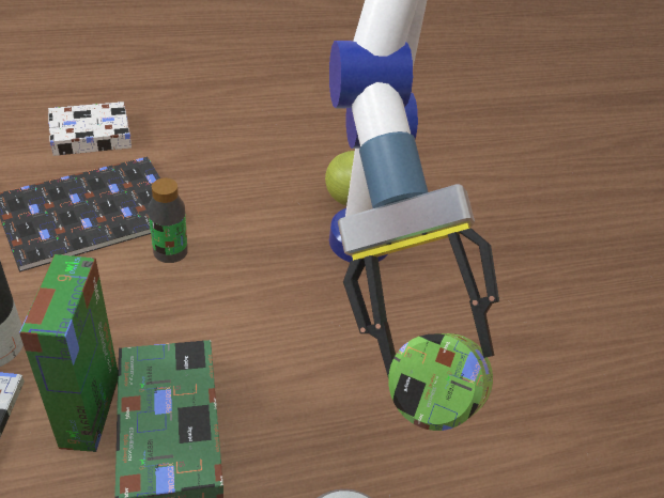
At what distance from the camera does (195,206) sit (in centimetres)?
98.2

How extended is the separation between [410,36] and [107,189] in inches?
18.86

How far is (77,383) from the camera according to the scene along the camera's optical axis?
630 mm

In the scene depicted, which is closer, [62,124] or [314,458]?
[314,458]

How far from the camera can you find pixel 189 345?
769 millimetres

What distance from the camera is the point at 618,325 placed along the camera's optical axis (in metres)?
0.901

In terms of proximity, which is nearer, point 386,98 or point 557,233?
point 386,98

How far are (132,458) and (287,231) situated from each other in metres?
0.389

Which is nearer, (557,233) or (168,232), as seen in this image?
(168,232)

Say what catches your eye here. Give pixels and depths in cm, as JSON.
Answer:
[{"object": "book", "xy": [77, 212], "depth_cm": 93.9}, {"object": "jar", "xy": [439, 380], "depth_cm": 59.5}, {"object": "box", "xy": [72, 352], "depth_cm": 60.5}]

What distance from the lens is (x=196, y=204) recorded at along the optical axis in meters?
0.986

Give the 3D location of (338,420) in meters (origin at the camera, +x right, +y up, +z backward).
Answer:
(0.007, -0.183, -0.766)

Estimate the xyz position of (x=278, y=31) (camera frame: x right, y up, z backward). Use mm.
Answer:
(-100, 409, -1347)

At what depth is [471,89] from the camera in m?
1.267

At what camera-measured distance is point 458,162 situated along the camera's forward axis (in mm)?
1110

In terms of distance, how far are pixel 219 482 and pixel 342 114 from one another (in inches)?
26.83

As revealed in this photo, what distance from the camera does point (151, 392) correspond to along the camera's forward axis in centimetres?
72.4

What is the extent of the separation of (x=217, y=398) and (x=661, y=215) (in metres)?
0.712
